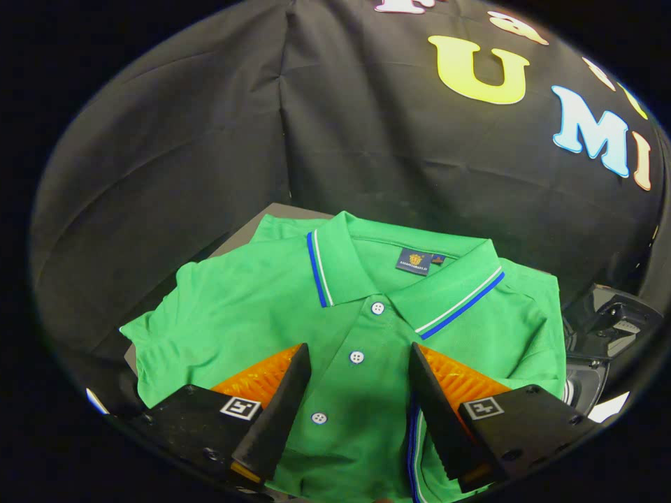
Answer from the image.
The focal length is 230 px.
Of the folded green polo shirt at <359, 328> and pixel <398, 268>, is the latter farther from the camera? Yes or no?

yes

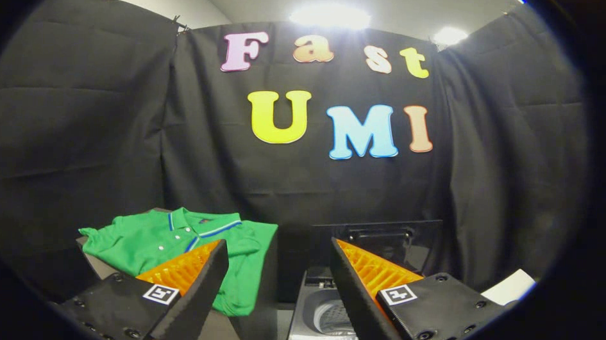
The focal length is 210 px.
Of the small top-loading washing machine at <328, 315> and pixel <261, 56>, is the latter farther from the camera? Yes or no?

yes

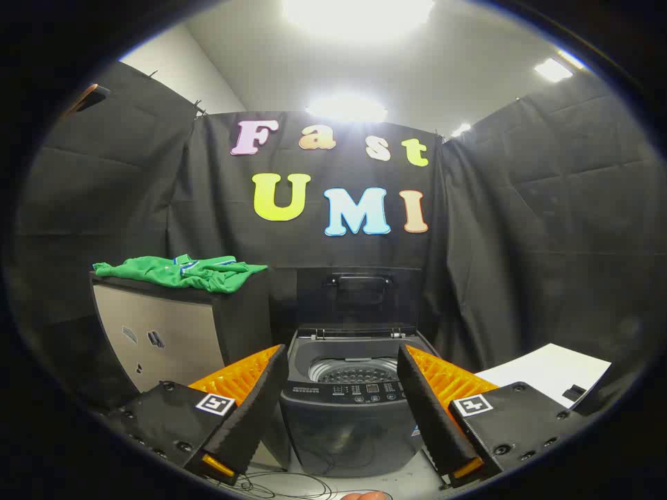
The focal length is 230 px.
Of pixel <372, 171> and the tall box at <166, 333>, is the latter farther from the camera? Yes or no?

no

